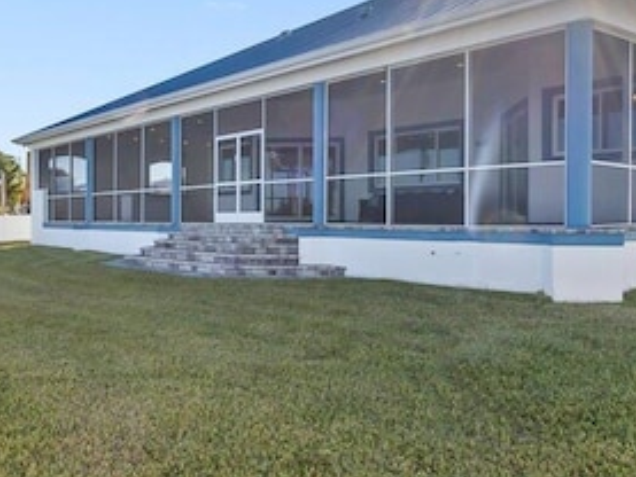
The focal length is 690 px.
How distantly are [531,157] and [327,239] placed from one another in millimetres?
3868

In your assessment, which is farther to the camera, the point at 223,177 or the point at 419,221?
the point at 223,177

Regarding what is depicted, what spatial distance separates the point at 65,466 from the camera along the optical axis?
3193 mm

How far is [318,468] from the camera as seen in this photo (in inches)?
128

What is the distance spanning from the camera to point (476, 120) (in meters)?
12.9

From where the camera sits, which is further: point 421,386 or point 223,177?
point 223,177

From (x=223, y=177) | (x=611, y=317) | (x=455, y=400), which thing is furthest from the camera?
(x=223, y=177)

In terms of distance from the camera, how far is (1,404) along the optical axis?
4069mm

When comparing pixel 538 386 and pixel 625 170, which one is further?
pixel 625 170

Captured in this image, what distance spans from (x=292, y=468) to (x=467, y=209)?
714cm

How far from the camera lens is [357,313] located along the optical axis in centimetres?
723

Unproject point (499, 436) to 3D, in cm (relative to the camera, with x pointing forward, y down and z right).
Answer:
(374, 106, 95)

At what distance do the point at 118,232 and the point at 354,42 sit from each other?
892 cm

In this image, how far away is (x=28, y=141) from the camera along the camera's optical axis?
20.7m

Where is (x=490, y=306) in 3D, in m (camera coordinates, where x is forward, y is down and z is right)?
(7.51, 0.73, 1.80)

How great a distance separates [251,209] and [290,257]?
2323 mm

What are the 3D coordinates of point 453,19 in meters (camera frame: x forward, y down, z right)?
(9.11, -2.82, 1.70)

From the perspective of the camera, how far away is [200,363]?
510cm

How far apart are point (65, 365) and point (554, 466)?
135 inches

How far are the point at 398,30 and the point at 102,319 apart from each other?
5.78 m

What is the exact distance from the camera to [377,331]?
247 inches

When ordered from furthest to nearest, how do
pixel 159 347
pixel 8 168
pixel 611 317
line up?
pixel 8 168 → pixel 611 317 → pixel 159 347

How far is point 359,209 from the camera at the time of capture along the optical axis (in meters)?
11.8
